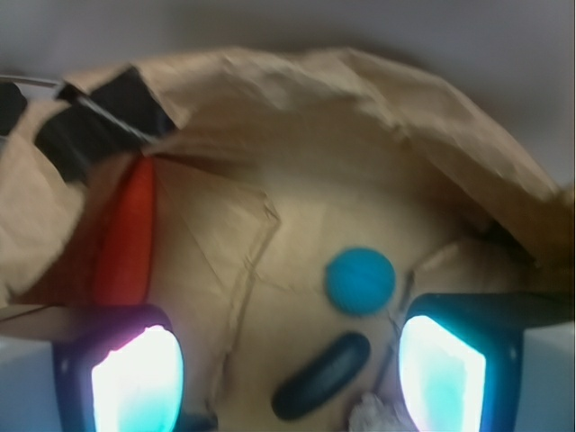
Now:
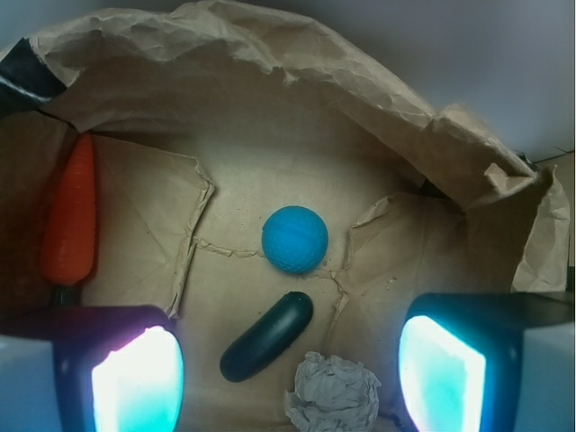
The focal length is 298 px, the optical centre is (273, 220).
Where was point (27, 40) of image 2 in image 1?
[139, 70]
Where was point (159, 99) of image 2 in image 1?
[231, 128]
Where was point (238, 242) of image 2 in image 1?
[297, 277]
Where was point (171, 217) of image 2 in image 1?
[229, 247]
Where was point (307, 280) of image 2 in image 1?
[363, 319]
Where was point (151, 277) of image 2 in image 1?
[205, 308]
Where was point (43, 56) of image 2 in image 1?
[158, 93]
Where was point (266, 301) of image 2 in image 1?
[322, 339]
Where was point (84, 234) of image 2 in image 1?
[140, 261]
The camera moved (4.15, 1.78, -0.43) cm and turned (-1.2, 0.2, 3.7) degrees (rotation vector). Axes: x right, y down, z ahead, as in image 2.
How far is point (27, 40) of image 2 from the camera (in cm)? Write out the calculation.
Match in image 1: (139, 70)
Lens distortion: too large to triangulate
Estimated depth ~ 9.1 cm
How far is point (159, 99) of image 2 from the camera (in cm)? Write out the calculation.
Match in image 1: (231, 128)
Lens distortion: small
Corrected for the turn = (231, 128) rotated by (1.2, -0.2, -3.7) degrees = (224, 124)
Disparity in x = 224 - 159 = 65 px
Pixels from centre = 224 - 273 = -49 px
Depth = (focal length * move right - pixels from centre * move ahead) / disparity = (298 * 4.15 - (-49) * (-0.43)) / 65 = (1236.7 - 21.07) / 65 = 1215.63 / 65 = 18.7 cm
